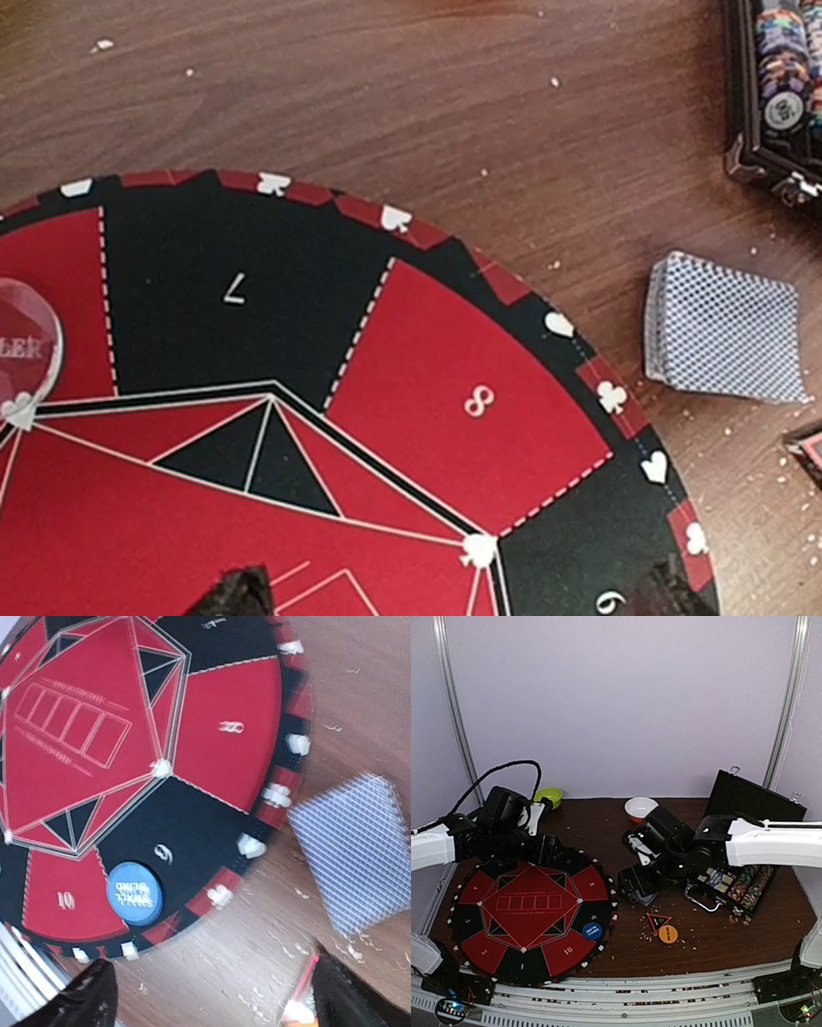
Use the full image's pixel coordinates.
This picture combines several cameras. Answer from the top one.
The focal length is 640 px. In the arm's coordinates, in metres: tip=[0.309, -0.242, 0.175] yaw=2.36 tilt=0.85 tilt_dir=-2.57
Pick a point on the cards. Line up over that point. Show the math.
Cards: pixel (724, 325)
Where the gripper would land: (364, 555)
Error right in the picture ~ 0.169 m
Error up in the picture ~ 0.102 m
Picture right, in the arm's axes = (cos(yaw), sin(yaw)) = (cos(2.36), sin(2.36)) = (-0.710, 0.704)
Picture up, in the arm's axes = (-sin(yaw), cos(yaw)) = (-0.704, -0.710)
Move = error right * picture right + error up * picture up = 0.169 * (-0.710, 0.704) + 0.102 * (-0.704, -0.710) = (-0.192, 0.047) m
New position = tip + move = (0.309, -0.242) + (-0.192, 0.047) = (0.117, -0.195) m
Length of the move = sqrt((-0.192)**2 + 0.047**2) = 0.198 m
Already lined up (within 0.02 m)? 0.198 >= 0.02, so no
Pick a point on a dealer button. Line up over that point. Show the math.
Dealer button: pixel (1, 344)
Where the gripper would land: (364, 555)
Error right in the picture ~ -0.164 m
Error up in the picture ~ 0.073 m
Picture right, in the arm's axes = (cos(yaw), sin(yaw)) = (cos(2.36), sin(2.36)) = (-0.710, 0.704)
Picture up, in the arm's axes = (-sin(yaw), cos(yaw)) = (-0.704, -0.710)
Move = error right * picture right + error up * picture up = -0.164 * (-0.710, 0.704) + 0.073 * (-0.704, -0.710) = (0.065, -0.167) m
New position = tip + move = (0.309, -0.242) + (0.065, -0.167) = (0.374, -0.409) m
Length of the move = sqrt(0.065**2 + (-0.167)**2) = 0.179 m
Already lined up (within 0.02 m)? 0.179 >= 0.02, so no
